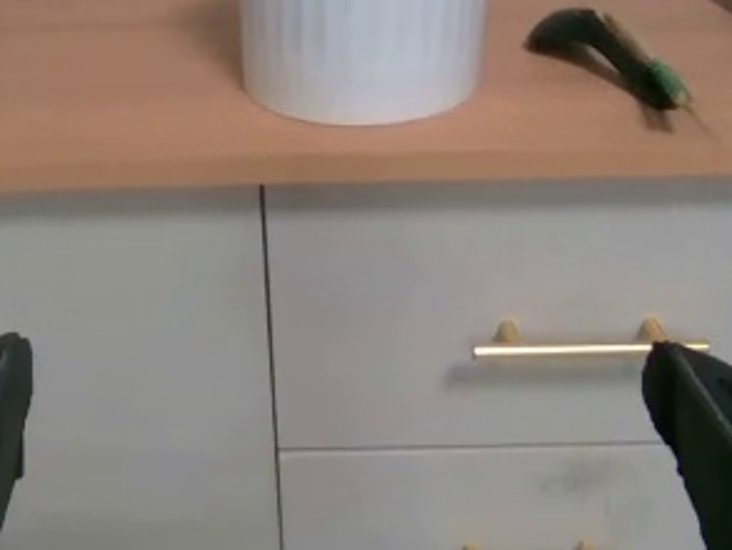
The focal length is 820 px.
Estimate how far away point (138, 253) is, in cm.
48.6
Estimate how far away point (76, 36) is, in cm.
55.9
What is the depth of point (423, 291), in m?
0.510
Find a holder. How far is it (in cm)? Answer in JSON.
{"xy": [366, 26], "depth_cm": 42.5}
